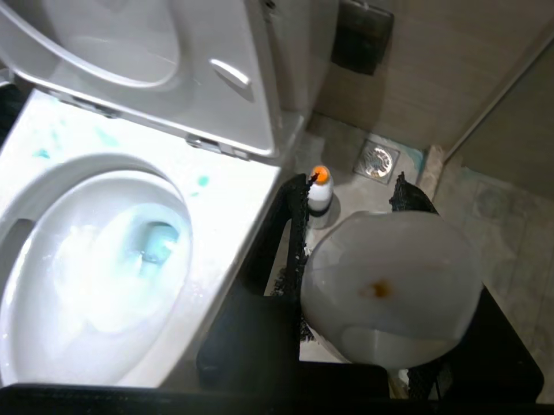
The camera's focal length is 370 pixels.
Input: Which of these two is further from the camera: the point at 37,375, the floor drain at 377,159?
Output: the floor drain at 377,159
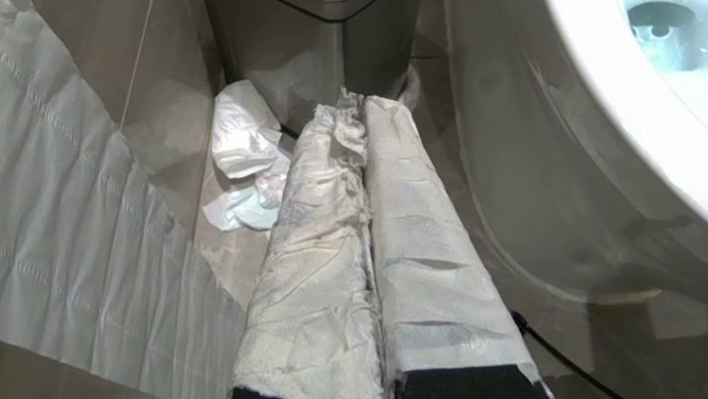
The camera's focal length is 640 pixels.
Input: Which of these two is further from the camera: the point at 85,54, the point at 657,114?
Output: the point at 85,54
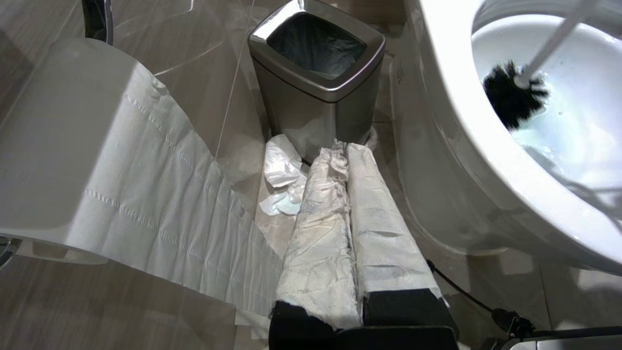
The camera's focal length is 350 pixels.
Input: Which of these two is further from the camera: the point at 153,98, the toilet paper roll at 47,141?
Output: the point at 153,98
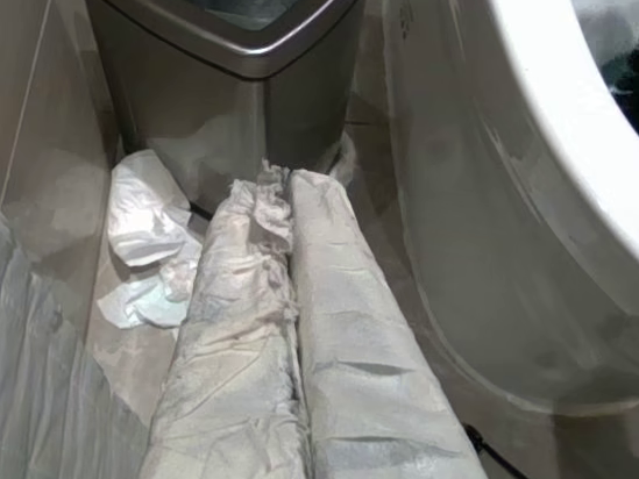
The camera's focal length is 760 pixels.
Input: Which of these two is further from the camera: the point at 161,99, the point at 18,431?
Output: the point at 161,99
